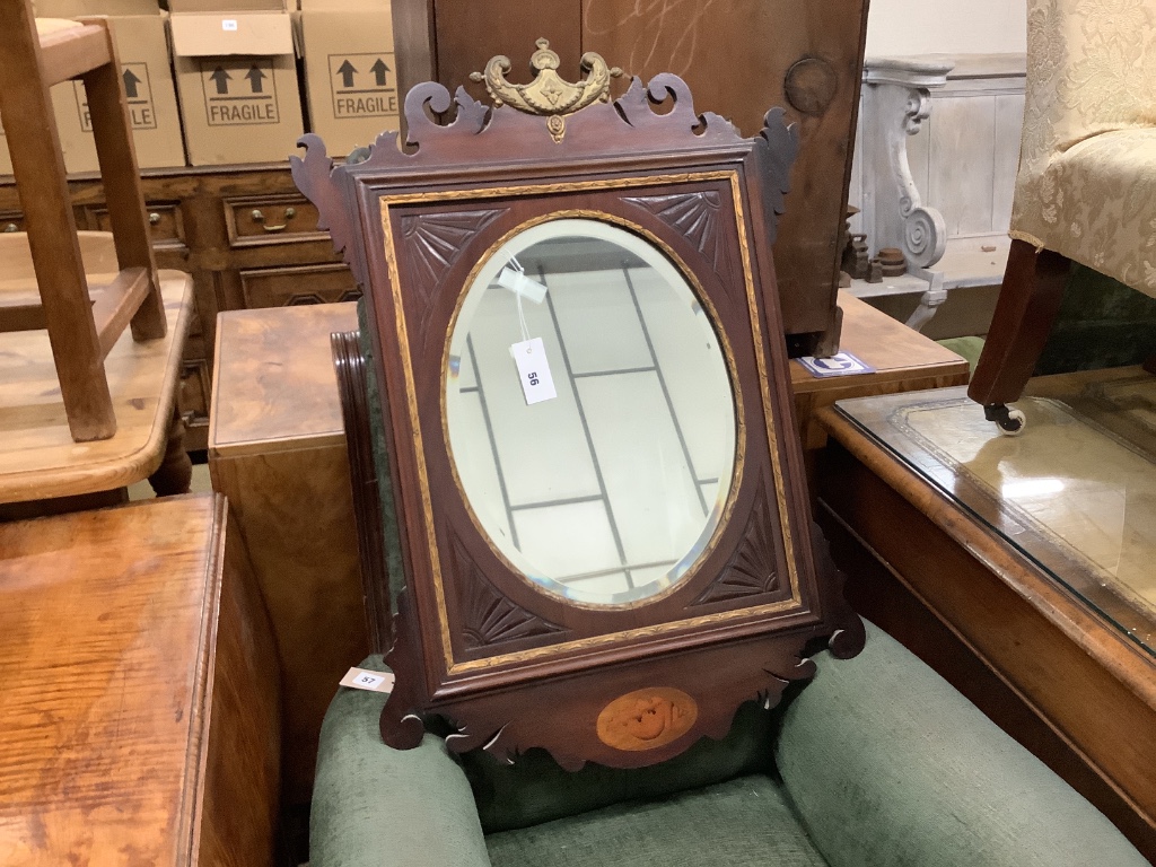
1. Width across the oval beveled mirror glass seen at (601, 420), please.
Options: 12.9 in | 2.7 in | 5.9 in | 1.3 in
12.9 in
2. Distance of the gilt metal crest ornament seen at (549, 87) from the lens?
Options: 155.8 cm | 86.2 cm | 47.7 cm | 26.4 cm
155.8 cm
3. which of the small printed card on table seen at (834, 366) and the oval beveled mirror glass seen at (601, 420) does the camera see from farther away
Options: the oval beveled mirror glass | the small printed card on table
the small printed card on table
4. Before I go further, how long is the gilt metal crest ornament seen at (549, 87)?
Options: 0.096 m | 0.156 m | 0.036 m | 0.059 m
0.156 m
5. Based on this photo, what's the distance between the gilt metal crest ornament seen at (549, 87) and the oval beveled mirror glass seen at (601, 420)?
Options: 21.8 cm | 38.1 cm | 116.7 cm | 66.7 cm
38.1 cm
